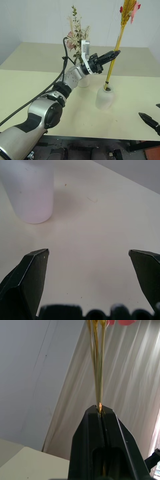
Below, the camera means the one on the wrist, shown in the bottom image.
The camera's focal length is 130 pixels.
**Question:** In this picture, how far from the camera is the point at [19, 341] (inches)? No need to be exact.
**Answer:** 34 inches

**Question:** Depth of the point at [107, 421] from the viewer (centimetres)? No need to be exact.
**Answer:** 7 centimetres

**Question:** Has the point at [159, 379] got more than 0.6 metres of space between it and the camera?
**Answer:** yep

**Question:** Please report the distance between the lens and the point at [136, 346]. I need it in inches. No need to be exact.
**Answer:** 51 inches

